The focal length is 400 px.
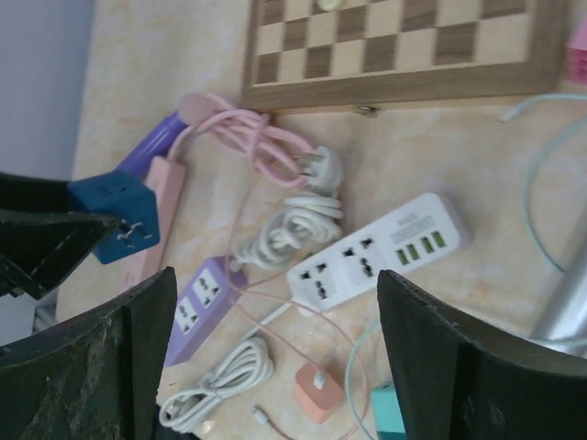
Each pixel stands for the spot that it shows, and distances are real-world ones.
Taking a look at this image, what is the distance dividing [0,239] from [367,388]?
31.8cm

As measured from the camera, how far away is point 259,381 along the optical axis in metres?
0.412

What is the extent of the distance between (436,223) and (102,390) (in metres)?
0.262

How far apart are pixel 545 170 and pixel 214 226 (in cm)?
34.2

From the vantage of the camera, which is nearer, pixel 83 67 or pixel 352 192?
pixel 352 192

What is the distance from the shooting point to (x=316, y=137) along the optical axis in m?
0.400

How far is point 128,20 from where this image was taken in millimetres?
609

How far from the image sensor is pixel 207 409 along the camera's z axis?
441 mm

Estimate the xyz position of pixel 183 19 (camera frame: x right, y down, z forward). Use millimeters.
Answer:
(-148, -270, 531)

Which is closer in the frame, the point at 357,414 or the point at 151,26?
the point at 357,414

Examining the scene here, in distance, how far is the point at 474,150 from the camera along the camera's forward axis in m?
0.314

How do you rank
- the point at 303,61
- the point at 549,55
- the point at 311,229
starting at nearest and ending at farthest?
1. the point at 549,55
2. the point at 311,229
3. the point at 303,61

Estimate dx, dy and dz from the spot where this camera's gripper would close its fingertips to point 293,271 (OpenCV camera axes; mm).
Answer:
(7, 27, 225)

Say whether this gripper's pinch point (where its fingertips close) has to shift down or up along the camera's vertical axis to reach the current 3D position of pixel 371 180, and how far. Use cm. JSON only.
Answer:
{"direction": "up", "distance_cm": 5.8}

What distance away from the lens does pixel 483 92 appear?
29.0 cm

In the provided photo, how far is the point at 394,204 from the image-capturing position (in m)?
0.350

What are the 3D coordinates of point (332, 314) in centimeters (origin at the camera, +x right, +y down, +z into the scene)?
(3.8, 9.2, 38.2)

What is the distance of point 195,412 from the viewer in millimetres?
449

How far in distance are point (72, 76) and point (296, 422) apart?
70.8 cm

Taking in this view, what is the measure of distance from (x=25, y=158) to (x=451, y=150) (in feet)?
2.343

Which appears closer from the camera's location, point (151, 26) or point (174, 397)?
point (174, 397)

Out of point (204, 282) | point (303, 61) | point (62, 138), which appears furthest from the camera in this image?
point (62, 138)

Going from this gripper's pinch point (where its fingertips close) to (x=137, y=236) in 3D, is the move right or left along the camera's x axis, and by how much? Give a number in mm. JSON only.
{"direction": "left", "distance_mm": 136}

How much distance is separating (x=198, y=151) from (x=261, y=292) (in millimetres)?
200

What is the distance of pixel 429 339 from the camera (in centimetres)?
9.8

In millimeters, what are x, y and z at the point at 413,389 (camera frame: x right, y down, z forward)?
(33, 47, 109)

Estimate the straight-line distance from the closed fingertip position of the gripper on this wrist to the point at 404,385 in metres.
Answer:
0.058
